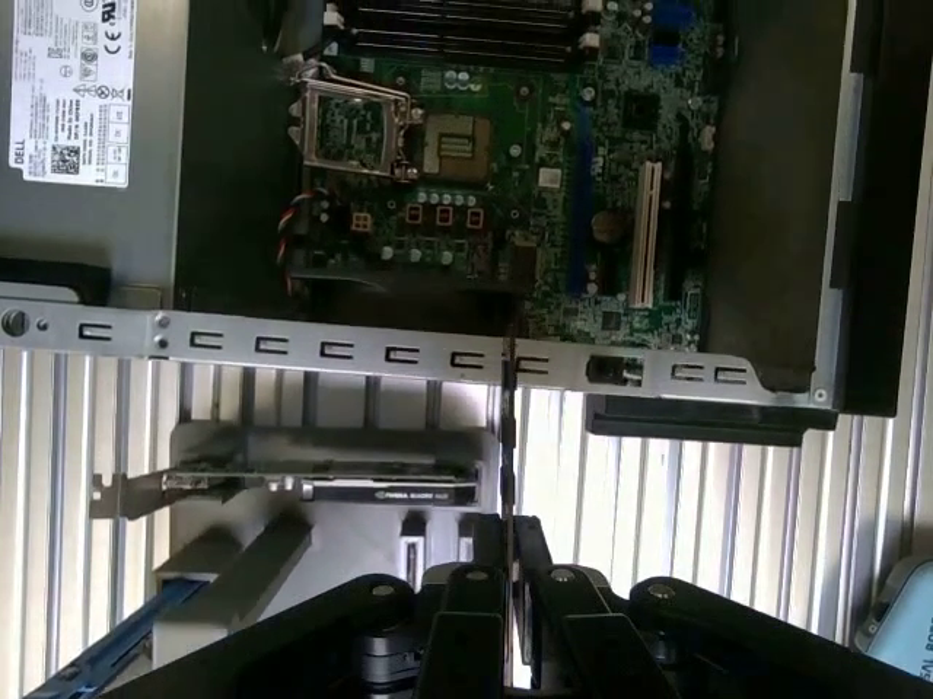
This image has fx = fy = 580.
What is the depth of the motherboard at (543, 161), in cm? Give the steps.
Real size ≈ 24.9 cm
Opposite edges: (295, 140), (713, 177)
Size in the image = √((713 - 295)² + (177 - 140)²) = 420 px
Distance = focal length · real size / size in the image = 580 · 24.9 / 420 = 34.4 cm
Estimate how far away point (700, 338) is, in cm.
35.7
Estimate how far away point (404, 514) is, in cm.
36.2
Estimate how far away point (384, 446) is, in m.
0.364
